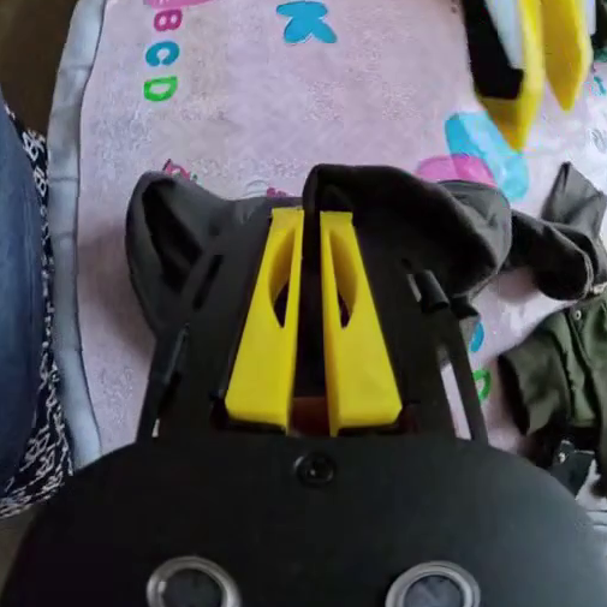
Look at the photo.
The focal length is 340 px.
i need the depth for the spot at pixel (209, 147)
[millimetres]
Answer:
The spot at pixel (209, 147) sits about 349 mm away.
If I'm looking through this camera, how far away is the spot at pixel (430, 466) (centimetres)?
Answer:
Looks like 5.4 cm.
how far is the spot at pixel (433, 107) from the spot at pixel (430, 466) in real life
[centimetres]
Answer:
About 47.4 cm.
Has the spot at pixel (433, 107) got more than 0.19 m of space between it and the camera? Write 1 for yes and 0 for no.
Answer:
1
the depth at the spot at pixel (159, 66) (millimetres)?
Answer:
Close to 334 mm.
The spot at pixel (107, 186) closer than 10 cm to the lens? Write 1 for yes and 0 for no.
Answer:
0
